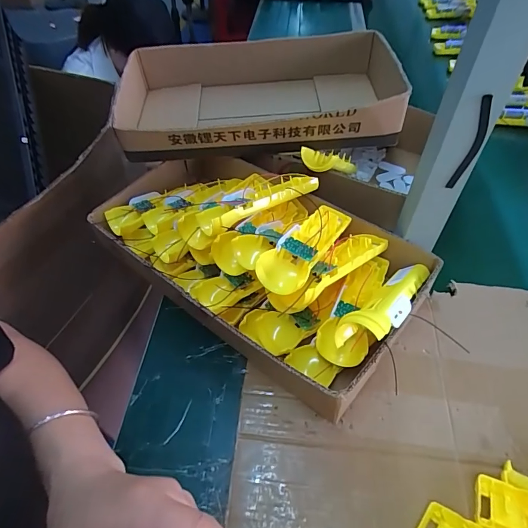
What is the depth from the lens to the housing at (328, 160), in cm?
57.8
